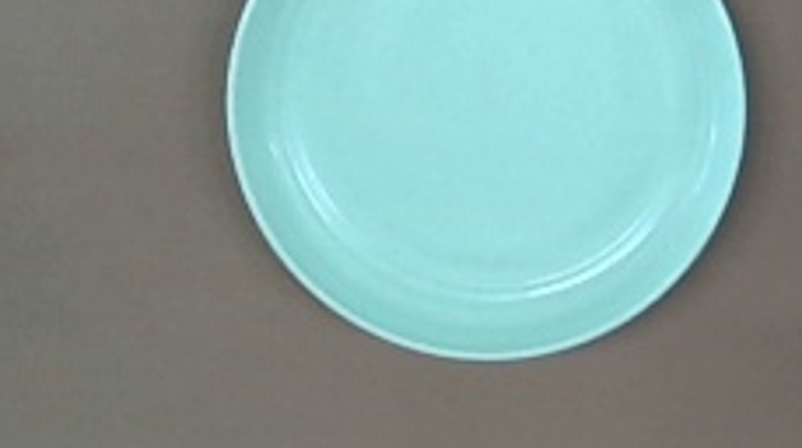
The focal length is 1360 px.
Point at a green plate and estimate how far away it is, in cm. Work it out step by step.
Location: (492, 99)
Edges: (225, 106), (747, 106)
Span in pixels = 747 - 225 = 522 px
True span ≈ 20.0 cm
Distance = focal length × true span / span in pixels = 1360 × 20.0 / 522 = 52.1 cm
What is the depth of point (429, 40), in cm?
53.6
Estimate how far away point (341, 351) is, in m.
0.56
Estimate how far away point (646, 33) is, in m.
0.53
